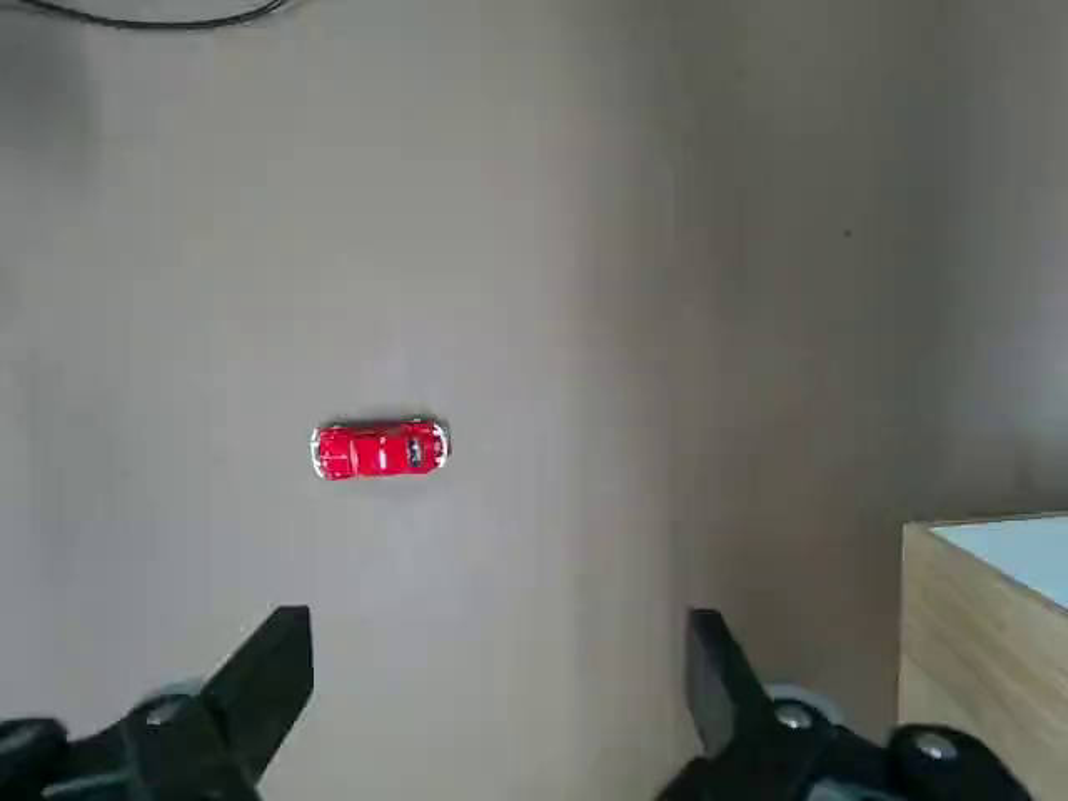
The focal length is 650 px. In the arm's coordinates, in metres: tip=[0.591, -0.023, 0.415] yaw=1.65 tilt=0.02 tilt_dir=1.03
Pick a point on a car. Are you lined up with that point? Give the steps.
Car: pixel (379, 453)
Where the gripper would land: (525, 401)
Gap right in the image: about -0.123 m
Gap up in the image: about -0.040 m
Image right, in the arm's axes = (cos(yaw), sin(yaw)) = (cos(1.65), sin(1.65)) = (-0.079, 0.997)
Image up, in the arm's axes = (-sin(yaw), cos(yaw)) = (-0.997, -0.079)
Move = gap right * image right + gap up * image up = -0.123 * (-0.079, 0.997) + (-0.040) * (-0.997, -0.079) = (0.050, -0.119) m
Target = tip + move = (0.591, -0.023) + (0.050, -0.119) = (0.641, -0.142) m
Length of the move = sqrt(0.050^2 + (-0.119)^2) = 0.129 m
Lined up (within 0.02 m)? 0.129 >= 0.02, so no
